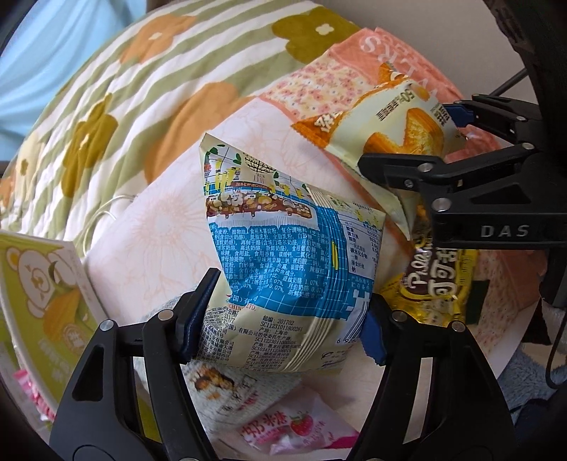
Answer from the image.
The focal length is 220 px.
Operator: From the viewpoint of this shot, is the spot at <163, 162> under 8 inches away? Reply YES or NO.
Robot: NO
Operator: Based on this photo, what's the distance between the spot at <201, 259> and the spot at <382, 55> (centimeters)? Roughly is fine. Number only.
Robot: 30
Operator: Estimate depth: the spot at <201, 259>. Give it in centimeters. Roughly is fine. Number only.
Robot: 17
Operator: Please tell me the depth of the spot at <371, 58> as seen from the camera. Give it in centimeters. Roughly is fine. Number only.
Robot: 19
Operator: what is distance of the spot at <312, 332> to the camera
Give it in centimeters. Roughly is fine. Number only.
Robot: 8
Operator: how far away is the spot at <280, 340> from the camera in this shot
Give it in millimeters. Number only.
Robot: 79
